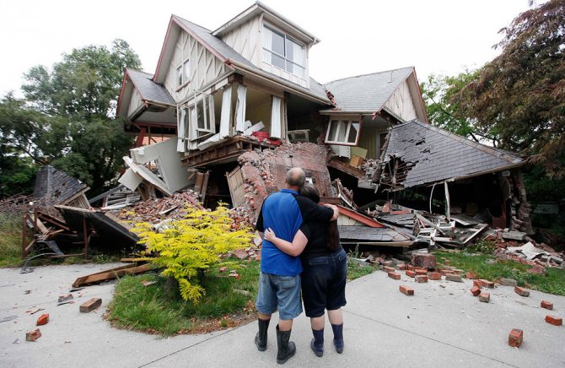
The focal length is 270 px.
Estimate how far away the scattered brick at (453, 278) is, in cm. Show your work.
Edges: (445, 276), (461, 278)
Actual size ~ 29.8 cm
Apparent size = sqrt((461 - 445)**2 + (278 - 276)**2) = 16 px
Depth = focal length * actual size / apparent size = 270 * 29.8 / 16 = 502.9 cm
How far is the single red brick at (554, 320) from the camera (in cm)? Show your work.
Edges: (544, 318), (562, 322)
Actual size ~ 21.5 cm
Apparent size = sqrt((562 - 544)**2 + (322 - 318)**2) = 18 px
Depth = focal length * actual size / apparent size = 270 * 21.5 / 18 = 322.5 cm
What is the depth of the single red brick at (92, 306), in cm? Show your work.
Edges: (79, 311), (102, 299)
Actual size ~ 31.4 cm
Apparent size = sqrt((102 - 79)**2 + (311 - 299)**2) = 26 px
Depth = focal length * actual size / apparent size = 270 * 31.4 / 26 = 326.1 cm
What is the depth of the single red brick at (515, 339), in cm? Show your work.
Edges: (515, 328), (515, 347)
Actual size ~ 18.8 cm
Apparent size = 347 - 328 = 19 px
Depth = focal length * actual size / apparent size = 270 * 18.8 / 19 = 267.2 cm
